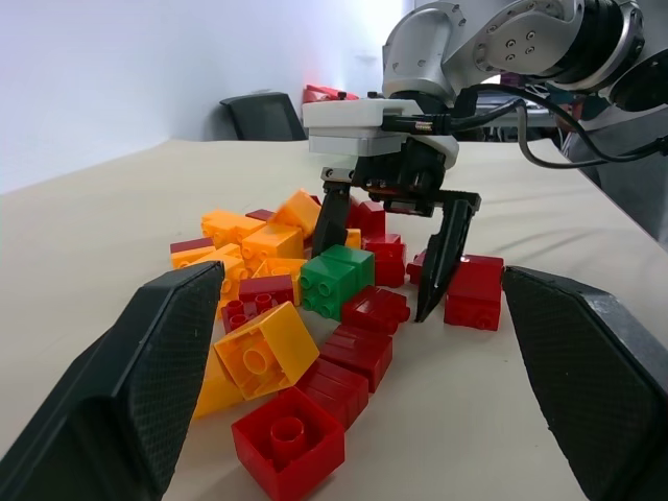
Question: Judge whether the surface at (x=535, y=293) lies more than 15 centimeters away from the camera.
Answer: no

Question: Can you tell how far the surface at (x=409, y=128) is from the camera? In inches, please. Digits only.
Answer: 8.0

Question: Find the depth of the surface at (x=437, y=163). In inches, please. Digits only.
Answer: 10.0

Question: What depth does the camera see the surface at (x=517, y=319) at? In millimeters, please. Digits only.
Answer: 97

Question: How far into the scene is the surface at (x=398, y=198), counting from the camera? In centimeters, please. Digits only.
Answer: 27.1

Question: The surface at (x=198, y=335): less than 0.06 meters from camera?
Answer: no

